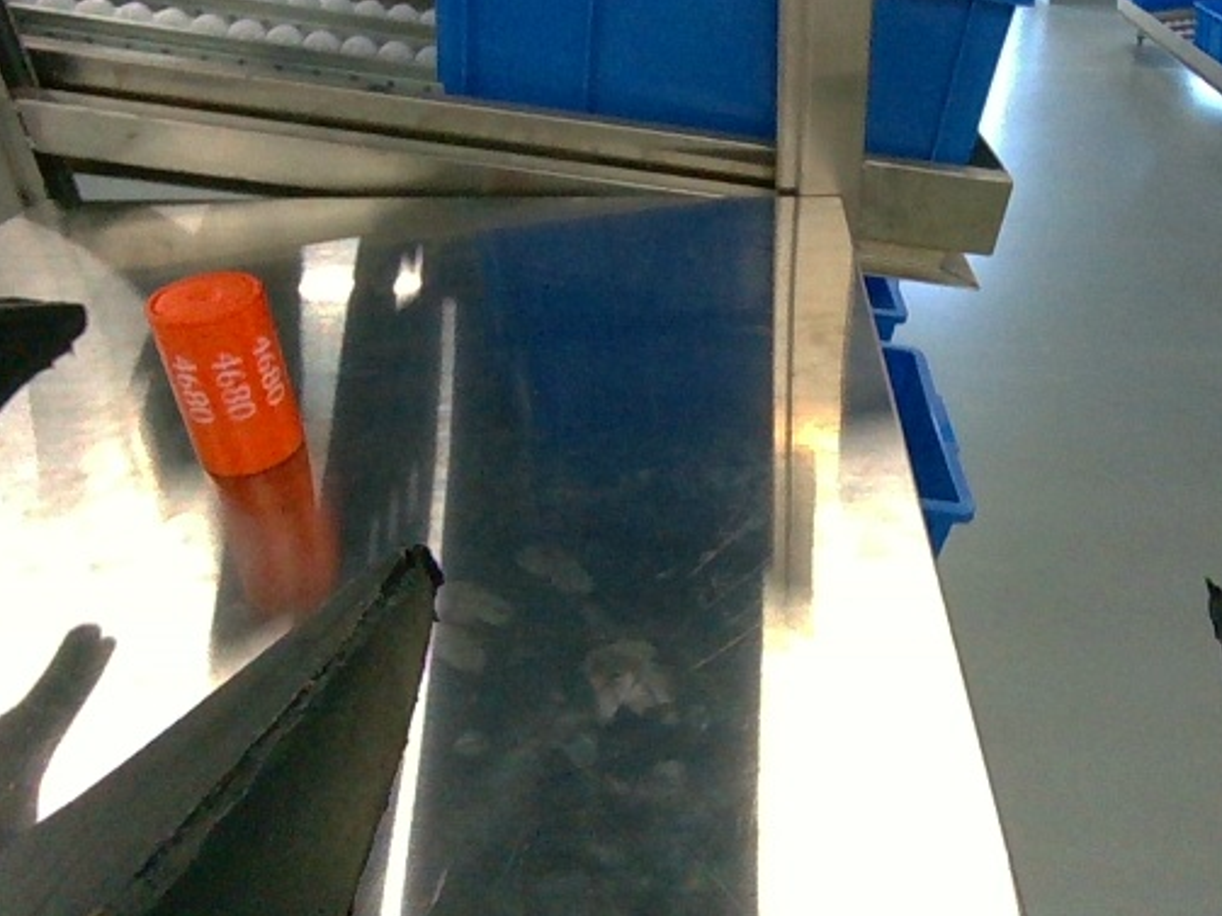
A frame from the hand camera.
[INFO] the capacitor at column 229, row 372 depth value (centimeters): 42
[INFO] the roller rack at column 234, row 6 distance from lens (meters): 1.03
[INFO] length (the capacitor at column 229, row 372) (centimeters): 9
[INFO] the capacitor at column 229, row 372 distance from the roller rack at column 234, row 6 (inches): 31
